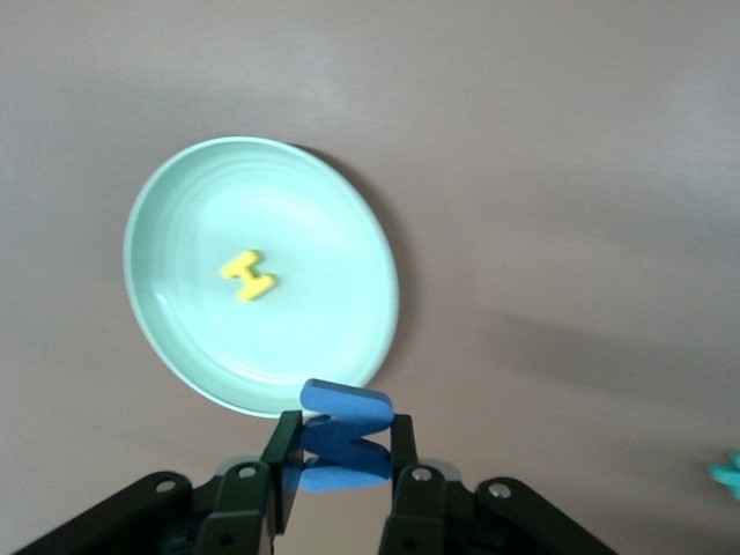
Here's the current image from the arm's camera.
The distance from the camera to the mint plate seen at 186,208 is 12.5 inches.
Measured from the camera, the spot at pixel 229,245 is 12.7 inches away.
The spot at pixel 616,449 has a depth from the camera of 12.2 inches.
The distance separating the mint plate seen at 186,208 and the spot at pixel 518,197 is roughly 8.9 inches.
The depth at the spot at pixel 518,197 is 10.8 inches.
Between the spot at pixel 74,316 and the spot at pixel 703,229, the greater distance from the camera belongs to the spot at pixel 74,316.
In camera coordinates, the spot at pixel 34,305 has a depth of 15.3 inches.
